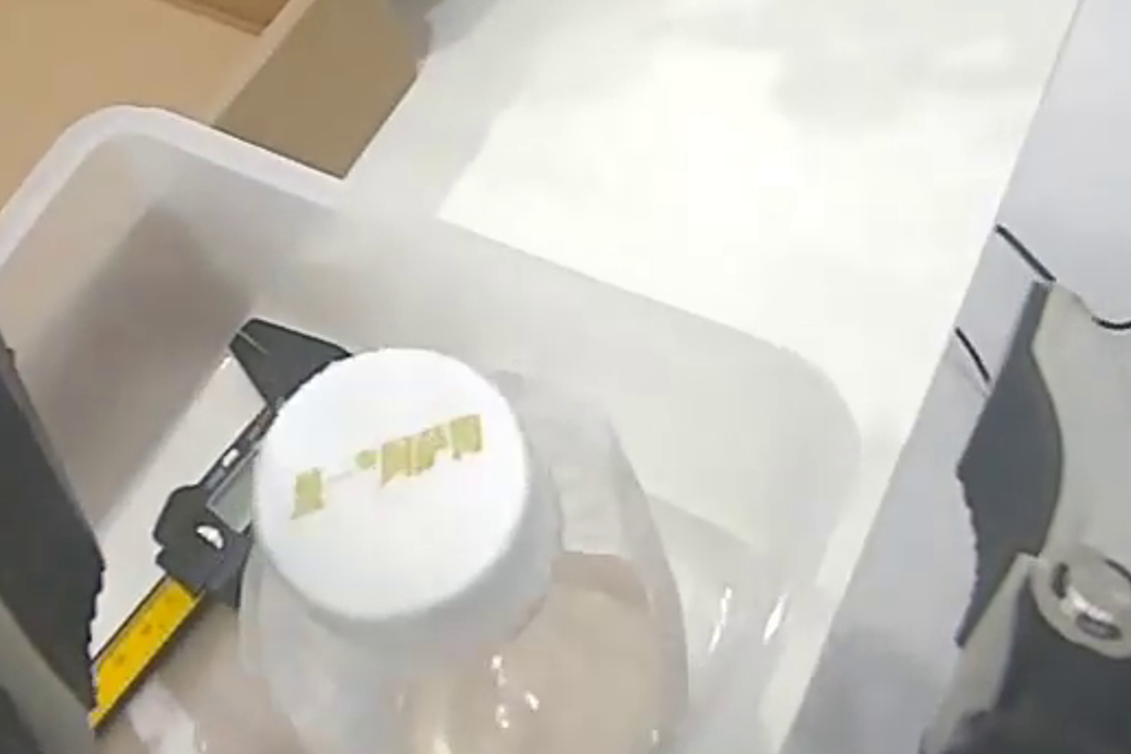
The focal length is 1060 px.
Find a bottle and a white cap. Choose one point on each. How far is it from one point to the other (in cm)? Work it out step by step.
Bottle: pixel (459, 608), depth ≈ 10.3 cm
White cap: pixel (400, 511), depth ≈ 10.6 cm
Difference across the image ≈ 1.1 cm
Depth difference = 10.6 - 10.3 = 0.3 cm
Straight-line distance = sqrt(difference across the image^2 + depth difference^2) = sqrt(1.1^2 + 0.3^2) = 1.1 cm
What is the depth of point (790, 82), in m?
0.351
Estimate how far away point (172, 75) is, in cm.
40.4
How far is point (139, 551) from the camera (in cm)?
30.5
